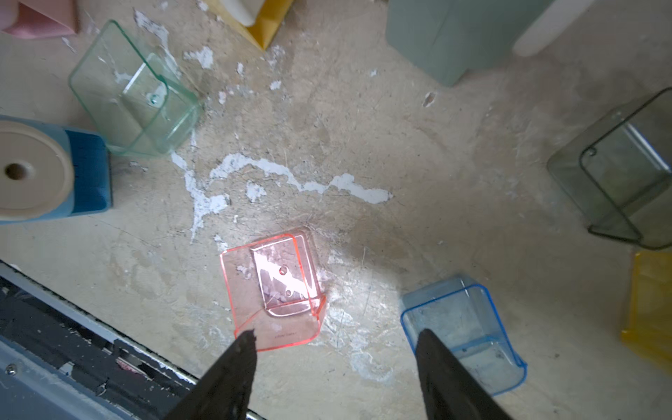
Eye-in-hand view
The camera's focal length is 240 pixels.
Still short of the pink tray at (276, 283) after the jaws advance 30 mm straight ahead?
Yes.

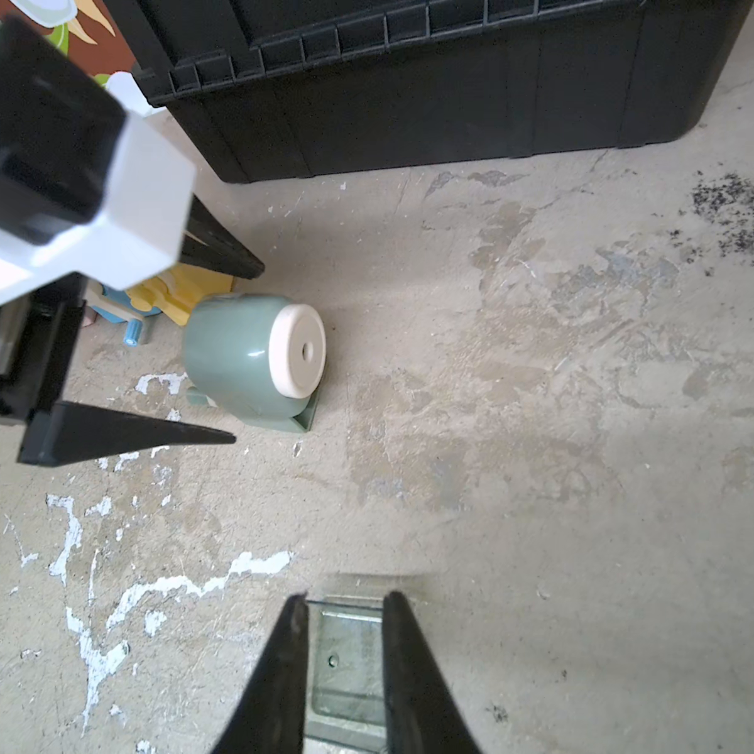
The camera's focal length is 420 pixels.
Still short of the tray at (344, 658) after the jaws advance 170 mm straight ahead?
No.

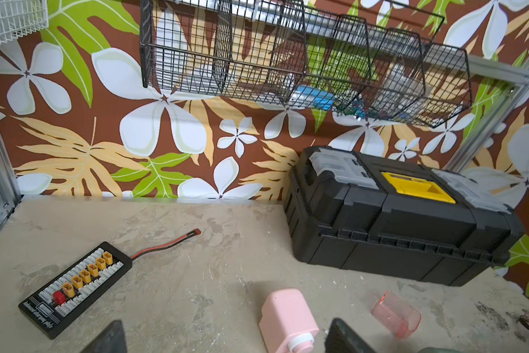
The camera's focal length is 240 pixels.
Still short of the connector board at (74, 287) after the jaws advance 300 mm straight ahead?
No.

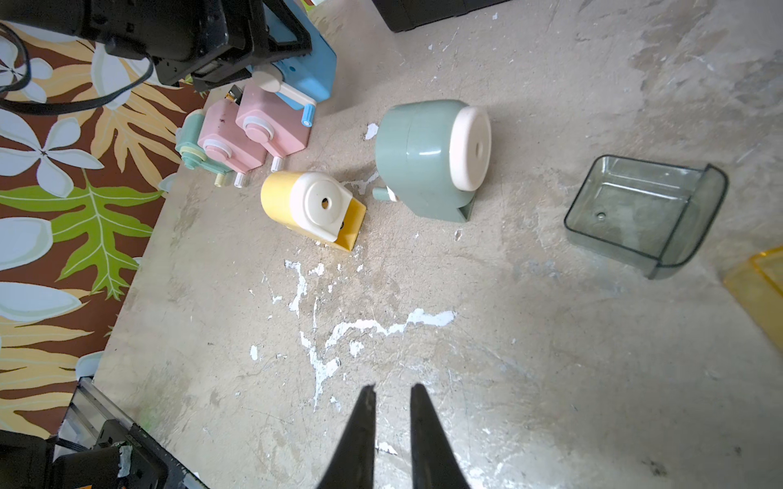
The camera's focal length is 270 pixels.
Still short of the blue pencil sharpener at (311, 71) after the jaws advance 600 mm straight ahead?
No.

